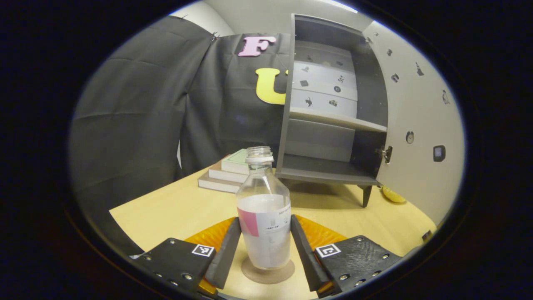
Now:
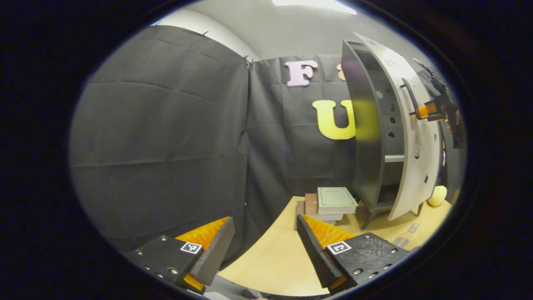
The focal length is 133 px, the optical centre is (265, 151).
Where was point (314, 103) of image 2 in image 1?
[257, 70]
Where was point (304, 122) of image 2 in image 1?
[243, 86]
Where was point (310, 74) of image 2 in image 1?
[265, 47]
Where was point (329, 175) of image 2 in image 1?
[261, 139]
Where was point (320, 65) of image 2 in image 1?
[278, 41]
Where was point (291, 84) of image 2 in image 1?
[242, 54]
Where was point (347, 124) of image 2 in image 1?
[285, 90]
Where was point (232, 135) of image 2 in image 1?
[174, 96]
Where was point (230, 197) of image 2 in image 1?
[164, 154]
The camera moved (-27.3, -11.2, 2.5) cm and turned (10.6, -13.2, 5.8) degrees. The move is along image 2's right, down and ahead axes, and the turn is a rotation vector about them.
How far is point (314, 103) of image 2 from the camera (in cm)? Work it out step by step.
Same point in image 1: (257, 70)
Lens distortion: too large to triangulate
Depth by eye ≈ 86.1 cm
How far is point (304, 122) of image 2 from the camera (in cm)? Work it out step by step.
Same point in image 1: (243, 86)
Lens distortion: too large to triangulate
Depth by eye ≈ 88.8 cm
